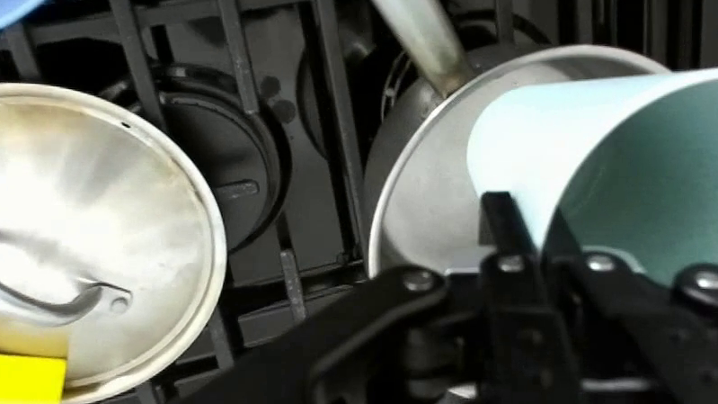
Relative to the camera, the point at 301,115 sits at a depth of 39.0 cm.
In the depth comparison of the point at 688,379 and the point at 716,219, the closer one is the point at 688,379.
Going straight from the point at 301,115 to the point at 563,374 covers 31.5 cm.
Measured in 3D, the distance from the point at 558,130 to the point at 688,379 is 8.9 cm.
